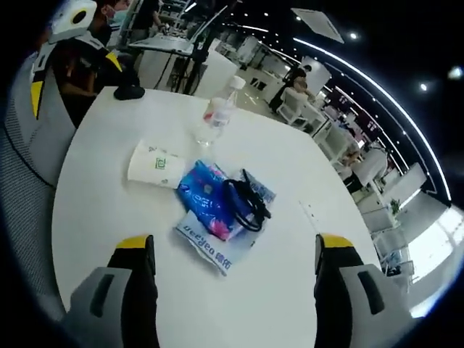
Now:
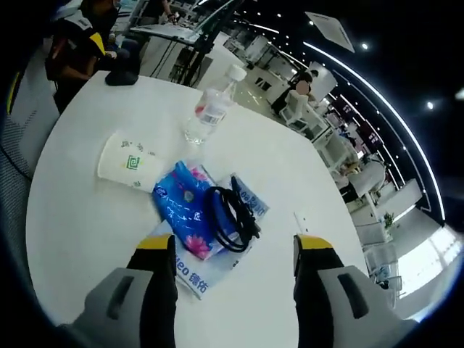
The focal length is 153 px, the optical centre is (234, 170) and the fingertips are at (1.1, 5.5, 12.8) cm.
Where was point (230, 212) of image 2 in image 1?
[245, 198]
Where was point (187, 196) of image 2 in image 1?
[206, 188]
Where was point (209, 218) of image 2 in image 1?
[227, 205]
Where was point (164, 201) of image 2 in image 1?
[187, 195]
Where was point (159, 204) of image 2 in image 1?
[184, 198]
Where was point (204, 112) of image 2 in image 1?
[212, 118]
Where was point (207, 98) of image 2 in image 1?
[214, 106]
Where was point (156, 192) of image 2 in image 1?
[180, 188]
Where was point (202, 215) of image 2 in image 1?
[221, 203]
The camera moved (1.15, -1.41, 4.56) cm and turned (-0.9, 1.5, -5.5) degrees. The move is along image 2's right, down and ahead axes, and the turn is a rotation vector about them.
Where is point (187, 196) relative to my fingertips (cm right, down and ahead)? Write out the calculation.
Same point in image 1: (206, 188)
Lens distortion: too large to triangulate
Estimated depth ~ 21.2 cm
Right of the camera ~ -6.8 cm
Down from the camera ~ 3.7 cm
From the fingertips = (right, down, depth) - fingertips = (-6.8, 3.7, 21.2) - (1.1, 5.5, 12.8) = (-7.9, -1.8, 8.4) cm
Would closing now pinch that exact spot? no
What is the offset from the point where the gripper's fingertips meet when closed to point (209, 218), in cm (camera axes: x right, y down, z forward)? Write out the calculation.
Same point in image 1: (227, 205)
Lens distortion: too large to triangulate
Estimated depth ~ 18.0 cm
Right of the camera ~ -3.1 cm
Down from the camera ~ 5.9 cm
From the fingertips = (right, down, depth) - fingertips = (-3.1, 5.9, 18.0) - (1.1, 5.5, 12.8) = (-4.2, 0.4, 5.2) cm
Would closing now pinch that exact spot? no
